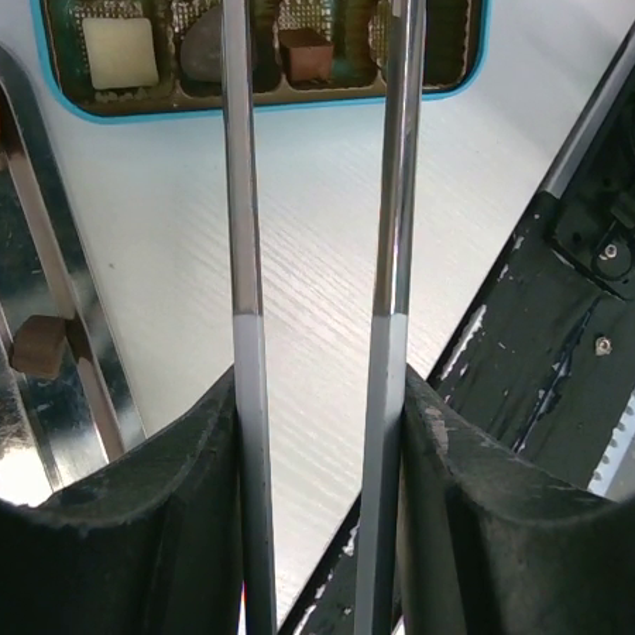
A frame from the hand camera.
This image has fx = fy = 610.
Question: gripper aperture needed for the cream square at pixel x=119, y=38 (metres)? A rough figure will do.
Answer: 0.03 metres

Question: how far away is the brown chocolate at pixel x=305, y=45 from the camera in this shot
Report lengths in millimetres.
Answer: 268 millimetres

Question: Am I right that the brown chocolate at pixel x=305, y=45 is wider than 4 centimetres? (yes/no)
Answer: No

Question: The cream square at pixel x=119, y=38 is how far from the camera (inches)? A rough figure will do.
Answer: 10 inches

